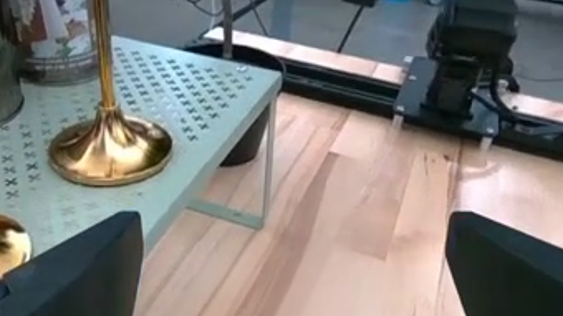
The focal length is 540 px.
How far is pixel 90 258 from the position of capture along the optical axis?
8.0cm

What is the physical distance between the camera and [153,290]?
0.414m

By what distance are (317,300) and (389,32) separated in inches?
121.36

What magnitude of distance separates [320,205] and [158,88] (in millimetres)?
224

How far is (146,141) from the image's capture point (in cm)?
29.0

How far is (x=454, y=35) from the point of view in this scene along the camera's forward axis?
0.623m

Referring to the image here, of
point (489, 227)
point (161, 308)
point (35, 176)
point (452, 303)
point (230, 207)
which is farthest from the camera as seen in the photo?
point (230, 207)

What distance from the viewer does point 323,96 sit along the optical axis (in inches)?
28.56

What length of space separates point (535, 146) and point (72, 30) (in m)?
0.550

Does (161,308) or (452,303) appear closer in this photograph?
(161,308)

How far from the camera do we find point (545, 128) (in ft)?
2.214

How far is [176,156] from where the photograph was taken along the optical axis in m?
0.301

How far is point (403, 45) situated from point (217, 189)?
2.829 m

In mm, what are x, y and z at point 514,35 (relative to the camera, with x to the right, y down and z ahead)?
(261, -139, 616)

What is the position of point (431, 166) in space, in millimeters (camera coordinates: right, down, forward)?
(168, 9, 617)

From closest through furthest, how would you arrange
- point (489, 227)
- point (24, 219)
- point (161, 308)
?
point (489, 227)
point (24, 219)
point (161, 308)

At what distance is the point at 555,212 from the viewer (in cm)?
56.4

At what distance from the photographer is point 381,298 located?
0.435 m

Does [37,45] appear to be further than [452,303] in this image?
No

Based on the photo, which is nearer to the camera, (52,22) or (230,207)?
(52,22)

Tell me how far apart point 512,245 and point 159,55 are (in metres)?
0.367

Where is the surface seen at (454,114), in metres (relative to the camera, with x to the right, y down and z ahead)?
(0.215, -0.054, 0.681)

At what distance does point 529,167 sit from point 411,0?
3.566 metres
